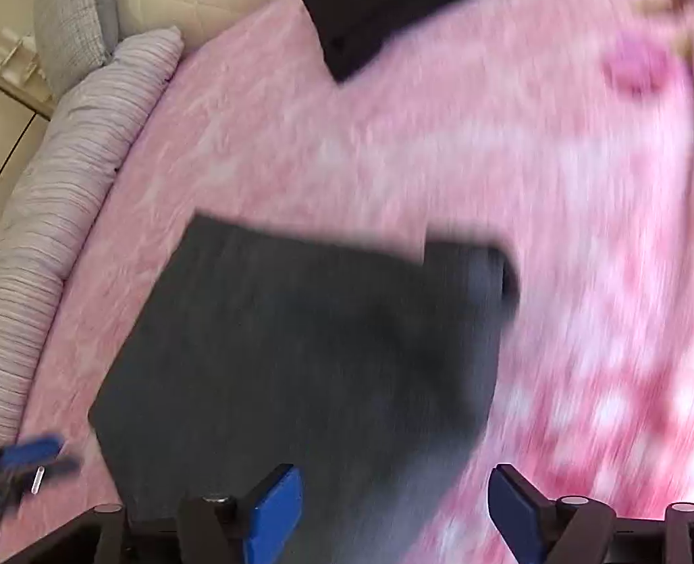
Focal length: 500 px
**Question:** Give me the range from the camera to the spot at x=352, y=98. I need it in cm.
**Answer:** 43.4cm

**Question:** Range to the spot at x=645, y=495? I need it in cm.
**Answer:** 15.5cm

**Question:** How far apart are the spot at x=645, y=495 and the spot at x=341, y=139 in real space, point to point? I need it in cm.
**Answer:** 35.5cm

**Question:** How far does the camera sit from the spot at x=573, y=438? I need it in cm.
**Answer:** 19.0cm

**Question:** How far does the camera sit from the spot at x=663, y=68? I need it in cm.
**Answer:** 22.1cm

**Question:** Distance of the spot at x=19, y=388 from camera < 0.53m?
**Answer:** Nope

